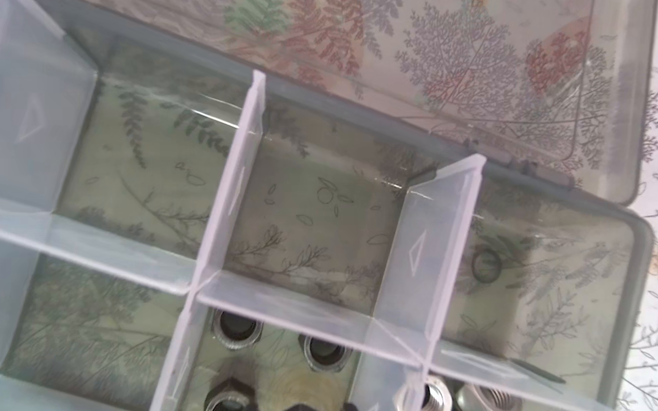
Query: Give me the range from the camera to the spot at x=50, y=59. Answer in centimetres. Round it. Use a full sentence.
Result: Measured from the camera, the spot at x=50, y=59 is 12 cm away.
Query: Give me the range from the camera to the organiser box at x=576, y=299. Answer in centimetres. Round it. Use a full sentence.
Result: Measured from the camera, the organiser box at x=576, y=299 is 15 cm away.
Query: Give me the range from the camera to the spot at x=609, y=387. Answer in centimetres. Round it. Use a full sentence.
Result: Measured from the camera, the spot at x=609, y=387 is 13 cm away.
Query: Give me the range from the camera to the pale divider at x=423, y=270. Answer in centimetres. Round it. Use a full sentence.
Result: Measured from the camera, the pale divider at x=423, y=270 is 12 cm away.
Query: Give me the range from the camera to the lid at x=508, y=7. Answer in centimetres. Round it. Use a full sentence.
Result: Measured from the camera, the lid at x=508, y=7 is 19 cm away.
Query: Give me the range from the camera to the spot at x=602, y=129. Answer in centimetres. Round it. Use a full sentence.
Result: Measured from the camera, the spot at x=602, y=129 is 19 cm away.
